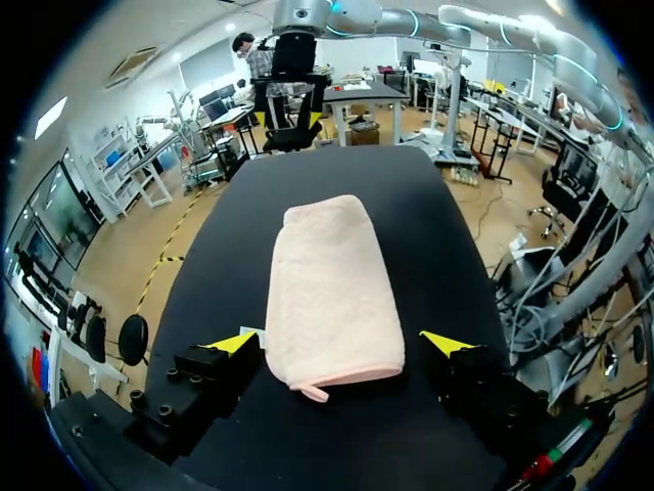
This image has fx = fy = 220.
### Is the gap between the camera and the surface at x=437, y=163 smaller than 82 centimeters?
no

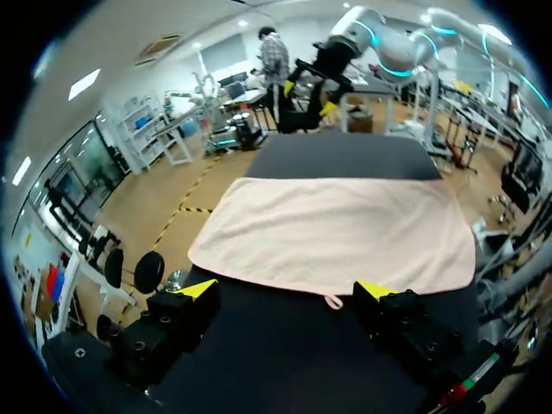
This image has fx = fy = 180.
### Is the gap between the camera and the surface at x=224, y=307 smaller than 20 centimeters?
no

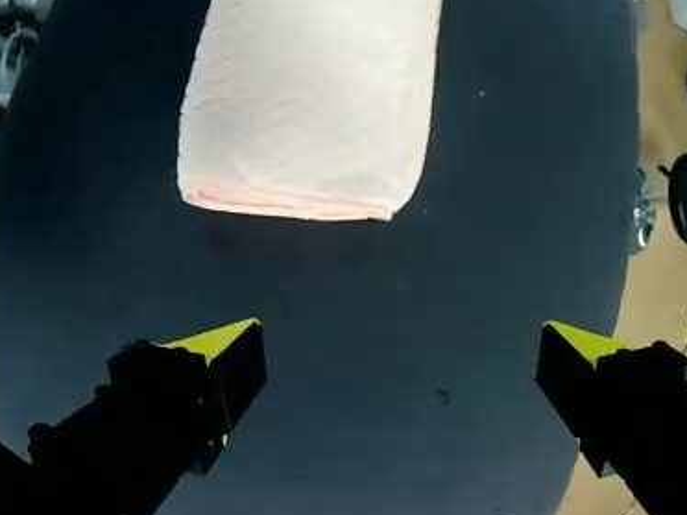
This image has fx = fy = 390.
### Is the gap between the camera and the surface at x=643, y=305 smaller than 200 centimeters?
yes

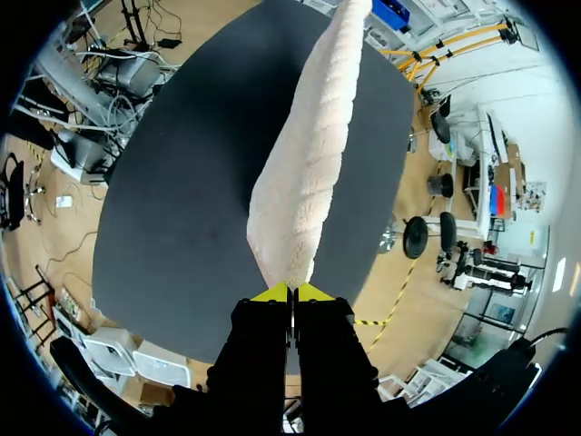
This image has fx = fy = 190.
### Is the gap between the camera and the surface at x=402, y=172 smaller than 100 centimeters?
yes

